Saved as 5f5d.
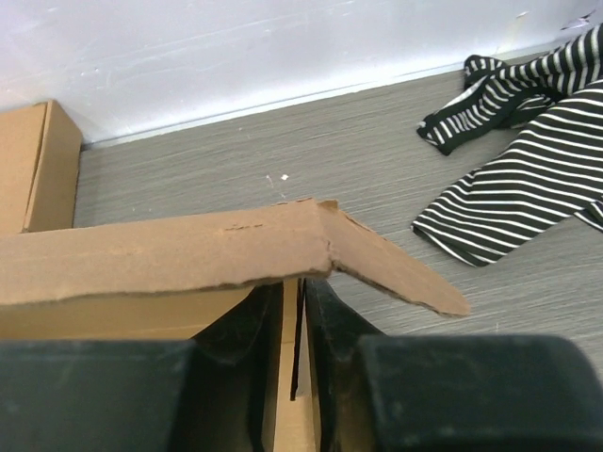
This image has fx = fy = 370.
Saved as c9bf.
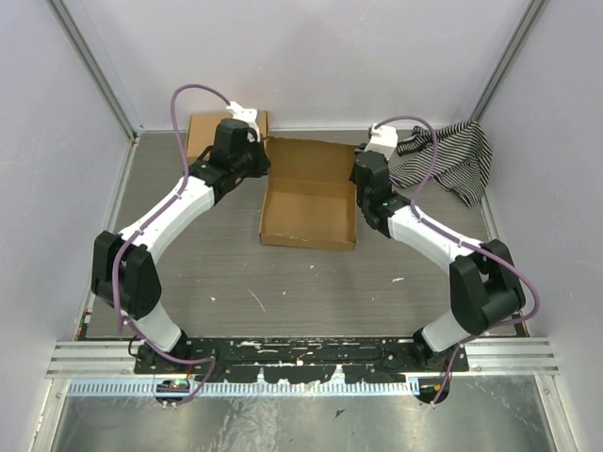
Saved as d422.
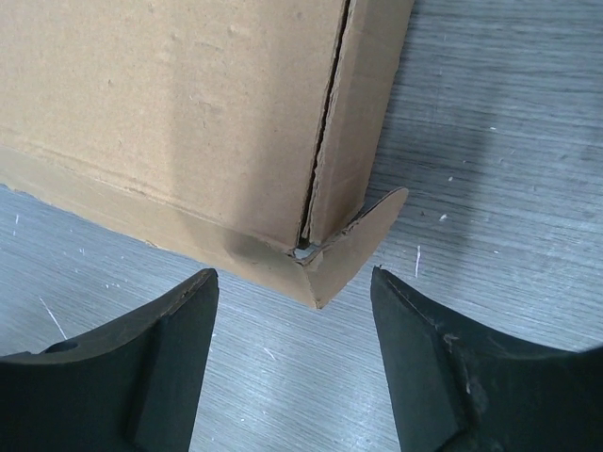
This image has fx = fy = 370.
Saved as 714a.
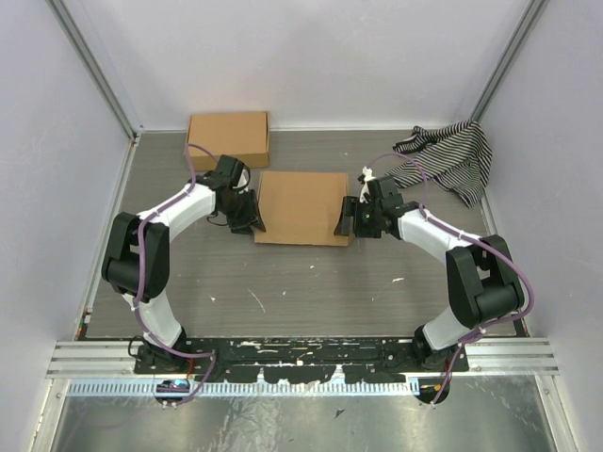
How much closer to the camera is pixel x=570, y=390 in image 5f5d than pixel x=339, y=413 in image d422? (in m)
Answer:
0.195
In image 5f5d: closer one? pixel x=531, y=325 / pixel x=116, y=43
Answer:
pixel x=531, y=325
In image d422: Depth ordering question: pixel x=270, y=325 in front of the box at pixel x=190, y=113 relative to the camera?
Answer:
No.
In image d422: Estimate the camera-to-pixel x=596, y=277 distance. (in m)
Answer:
0.147
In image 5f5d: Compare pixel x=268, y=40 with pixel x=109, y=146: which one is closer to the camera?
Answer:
pixel x=268, y=40
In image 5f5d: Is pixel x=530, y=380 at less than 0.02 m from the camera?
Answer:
No.
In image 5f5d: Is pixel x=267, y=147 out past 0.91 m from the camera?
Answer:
No.
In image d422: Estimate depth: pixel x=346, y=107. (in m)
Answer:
0.108
